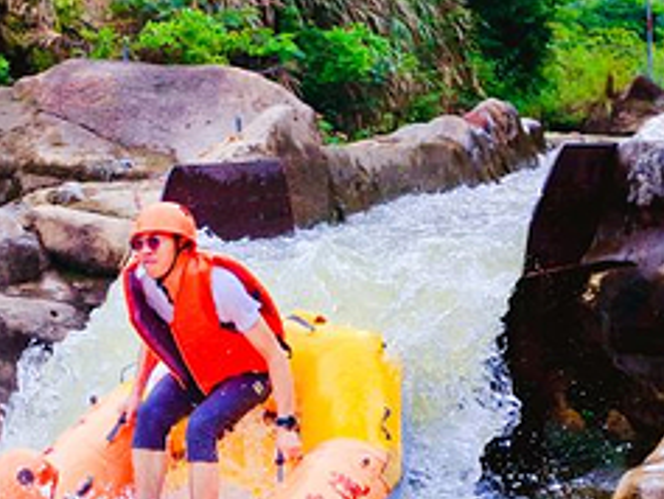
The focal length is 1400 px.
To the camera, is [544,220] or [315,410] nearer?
[315,410]

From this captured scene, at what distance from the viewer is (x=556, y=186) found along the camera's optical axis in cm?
662

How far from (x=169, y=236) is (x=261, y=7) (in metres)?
8.94

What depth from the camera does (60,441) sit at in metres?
5.02

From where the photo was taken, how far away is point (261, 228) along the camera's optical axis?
8706mm

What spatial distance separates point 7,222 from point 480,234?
9.23 feet

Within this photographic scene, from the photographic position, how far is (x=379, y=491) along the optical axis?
4.86 metres

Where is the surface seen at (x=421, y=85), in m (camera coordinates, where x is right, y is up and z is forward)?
(0.91, 1.69, 14.80)

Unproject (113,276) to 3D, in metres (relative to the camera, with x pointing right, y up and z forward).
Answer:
(-1.16, -0.14, 7.43)

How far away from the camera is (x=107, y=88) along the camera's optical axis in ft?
33.0

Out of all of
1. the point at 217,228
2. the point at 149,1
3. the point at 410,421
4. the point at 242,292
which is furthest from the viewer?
the point at 149,1

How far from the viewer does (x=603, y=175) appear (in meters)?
6.59

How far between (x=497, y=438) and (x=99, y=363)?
6.35ft

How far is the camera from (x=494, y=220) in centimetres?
928

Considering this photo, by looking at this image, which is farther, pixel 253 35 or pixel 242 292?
pixel 253 35

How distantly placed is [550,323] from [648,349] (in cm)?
54

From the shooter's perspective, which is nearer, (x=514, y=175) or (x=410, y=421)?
(x=410, y=421)

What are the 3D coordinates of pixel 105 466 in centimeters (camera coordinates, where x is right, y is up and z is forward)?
(-81, -77, 492)

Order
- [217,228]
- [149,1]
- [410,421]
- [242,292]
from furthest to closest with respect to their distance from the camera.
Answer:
[149,1] > [217,228] > [410,421] > [242,292]

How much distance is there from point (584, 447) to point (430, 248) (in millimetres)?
1801

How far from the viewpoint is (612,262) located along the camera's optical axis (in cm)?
637

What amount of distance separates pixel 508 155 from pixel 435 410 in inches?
252

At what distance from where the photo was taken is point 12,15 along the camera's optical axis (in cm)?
1207
